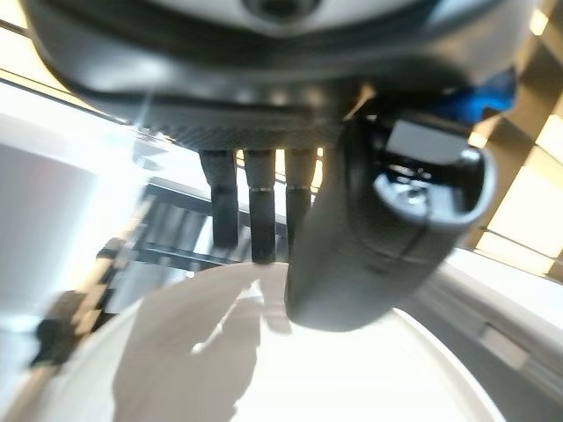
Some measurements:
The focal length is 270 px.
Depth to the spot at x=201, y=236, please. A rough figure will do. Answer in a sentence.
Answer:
The camera is separated from the spot at x=201, y=236 by 30 cm.
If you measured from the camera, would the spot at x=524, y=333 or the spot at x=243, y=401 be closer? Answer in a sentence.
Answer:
Measured from the camera, the closer of the spot at x=524, y=333 and the spot at x=243, y=401 is the spot at x=243, y=401.
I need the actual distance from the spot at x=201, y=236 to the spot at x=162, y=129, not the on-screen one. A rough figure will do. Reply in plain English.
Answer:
Straight-line distance, the spot at x=201, y=236 to the spot at x=162, y=129: 25 cm.
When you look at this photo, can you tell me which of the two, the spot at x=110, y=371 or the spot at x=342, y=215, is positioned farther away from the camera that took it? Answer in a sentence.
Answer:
Of the spot at x=110, y=371 and the spot at x=342, y=215, the one with the larger depth is the spot at x=110, y=371.
